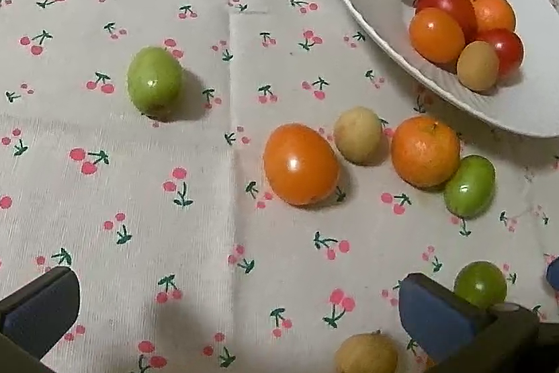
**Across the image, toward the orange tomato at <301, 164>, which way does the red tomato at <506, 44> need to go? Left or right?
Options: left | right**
left

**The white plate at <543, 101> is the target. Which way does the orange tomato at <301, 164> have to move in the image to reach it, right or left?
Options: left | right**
right

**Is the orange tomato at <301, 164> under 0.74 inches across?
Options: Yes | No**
No

